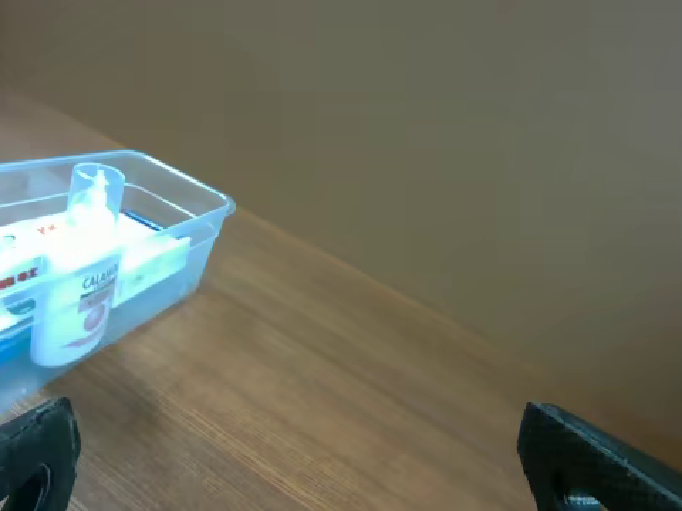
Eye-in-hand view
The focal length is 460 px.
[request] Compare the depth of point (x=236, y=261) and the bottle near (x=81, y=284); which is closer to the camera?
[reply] The bottle near (x=81, y=284).
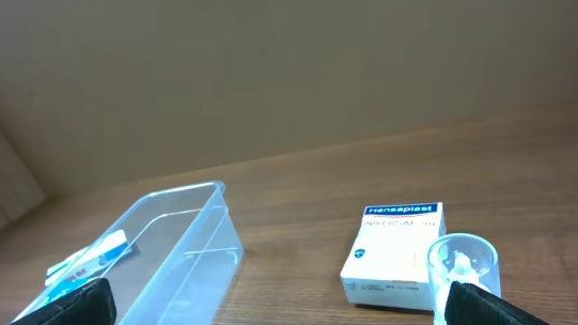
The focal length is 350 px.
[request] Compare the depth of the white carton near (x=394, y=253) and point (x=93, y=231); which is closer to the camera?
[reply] The white carton near (x=394, y=253).
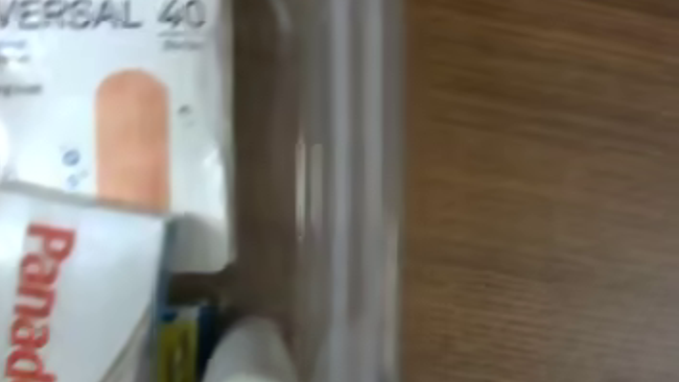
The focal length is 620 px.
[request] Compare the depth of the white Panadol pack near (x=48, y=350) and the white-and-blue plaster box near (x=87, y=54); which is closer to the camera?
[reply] The white Panadol pack.
